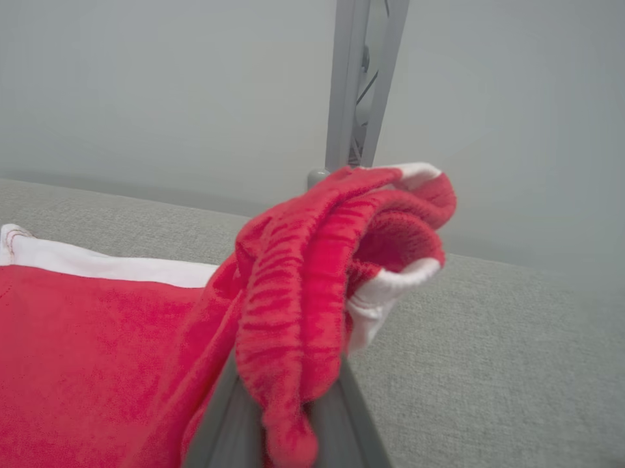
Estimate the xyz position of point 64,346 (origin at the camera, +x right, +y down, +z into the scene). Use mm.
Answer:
(-131, 59, 154)

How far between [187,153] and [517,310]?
1.639ft

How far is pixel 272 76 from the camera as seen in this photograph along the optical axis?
423 mm

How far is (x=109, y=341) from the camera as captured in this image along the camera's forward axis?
158mm

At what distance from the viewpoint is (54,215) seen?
24.8 centimetres

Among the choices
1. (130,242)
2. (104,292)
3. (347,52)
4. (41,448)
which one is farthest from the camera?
(347,52)

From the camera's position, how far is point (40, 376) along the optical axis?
0.469ft

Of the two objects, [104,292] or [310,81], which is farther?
[310,81]

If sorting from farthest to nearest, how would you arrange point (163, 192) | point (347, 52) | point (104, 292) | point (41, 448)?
point (163, 192) → point (347, 52) → point (104, 292) → point (41, 448)

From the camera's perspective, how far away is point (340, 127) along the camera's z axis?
1.469 ft

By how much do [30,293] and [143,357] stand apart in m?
0.087

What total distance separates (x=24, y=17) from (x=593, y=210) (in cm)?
82.0

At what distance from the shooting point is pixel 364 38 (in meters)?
0.374

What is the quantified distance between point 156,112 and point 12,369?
437mm

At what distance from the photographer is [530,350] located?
0.583 feet

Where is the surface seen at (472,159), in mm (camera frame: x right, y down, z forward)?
(212, -98, 456)

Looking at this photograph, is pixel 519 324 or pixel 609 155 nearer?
pixel 519 324

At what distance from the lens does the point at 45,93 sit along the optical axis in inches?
19.59

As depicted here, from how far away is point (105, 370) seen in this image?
148 mm

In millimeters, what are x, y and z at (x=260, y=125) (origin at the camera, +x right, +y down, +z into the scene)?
(-76, -155, 473)

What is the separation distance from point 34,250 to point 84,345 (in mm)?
85

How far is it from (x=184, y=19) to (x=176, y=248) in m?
0.322

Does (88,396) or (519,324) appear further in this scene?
(519,324)
